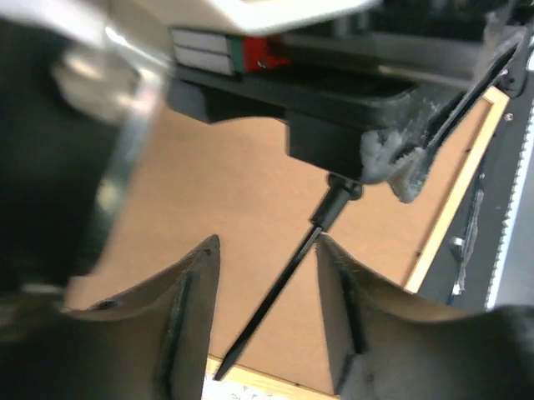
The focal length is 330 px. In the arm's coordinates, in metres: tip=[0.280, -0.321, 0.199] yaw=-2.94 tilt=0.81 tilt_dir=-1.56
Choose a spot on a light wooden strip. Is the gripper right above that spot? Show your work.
Light wooden strip: at (497, 100)
Spot straight below the gripper: (234, 207)
Offset right in the picture ≈ 0.303 m
Offset up in the picture ≈ 0.117 m
Picture right, in the arm's axes = (cos(yaw), sin(yaw)) = (cos(-2.94), sin(-2.94)) = (-0.980, -0.200)
Picture up, in the arm's axes = (-sin(yaw), cos(yaw)) = (0.200, -0.980)
Move = offset right * picture right + offset up * picture up = 0.303 * (-0.980, -0.200) + 0.117 * (0.200, -0.980) = (-0.274, -0.175) m
New position = tip + move = (0.280, -0.321) + (-0.274, -0.175) = (0.006, -0.496) m
Distance to move = sqrt((-0.274)^2 + (-0.175)^2) = 0.325 m
Lined up (within 0.02 m)? 0.325 >= 0.02, so no
